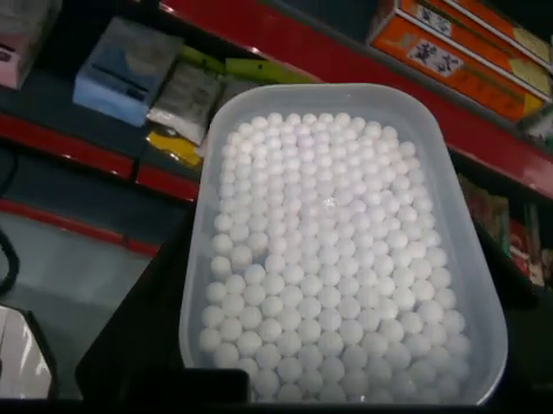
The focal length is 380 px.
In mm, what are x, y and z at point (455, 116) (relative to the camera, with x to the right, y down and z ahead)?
(179, -91, 374)

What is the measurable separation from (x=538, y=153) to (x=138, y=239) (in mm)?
931

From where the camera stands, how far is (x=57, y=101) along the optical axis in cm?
65.5

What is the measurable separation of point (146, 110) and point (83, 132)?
0.368 feet

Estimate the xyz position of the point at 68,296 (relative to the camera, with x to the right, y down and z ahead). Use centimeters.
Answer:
(-57.2, 24.6, 105.6)

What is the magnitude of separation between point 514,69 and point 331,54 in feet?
0.573

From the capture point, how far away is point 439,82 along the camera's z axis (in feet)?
1.181

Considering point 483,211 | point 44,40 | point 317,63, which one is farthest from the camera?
point 483,211

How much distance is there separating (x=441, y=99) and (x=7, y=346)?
2.861 ft

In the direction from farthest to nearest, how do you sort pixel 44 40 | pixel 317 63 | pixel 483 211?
pixel 483 211, pixel 44 40, pixel 317 63

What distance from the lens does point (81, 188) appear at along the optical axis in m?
1.025

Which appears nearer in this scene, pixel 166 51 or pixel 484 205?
pixel 166 51

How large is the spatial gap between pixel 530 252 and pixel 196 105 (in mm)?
904

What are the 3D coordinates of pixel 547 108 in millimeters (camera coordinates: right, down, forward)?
(277, -101, 376)

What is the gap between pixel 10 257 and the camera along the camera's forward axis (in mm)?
1026

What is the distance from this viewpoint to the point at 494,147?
39.8cm

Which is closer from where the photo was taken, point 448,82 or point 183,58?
point 448,82

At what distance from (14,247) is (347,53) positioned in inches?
42.15

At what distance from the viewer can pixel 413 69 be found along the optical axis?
0.351 meters

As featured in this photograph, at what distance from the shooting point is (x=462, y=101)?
1.207ft

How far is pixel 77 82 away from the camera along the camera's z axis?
0.636m

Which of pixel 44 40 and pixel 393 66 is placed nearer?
pixel 393 66

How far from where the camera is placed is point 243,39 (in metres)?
0.332
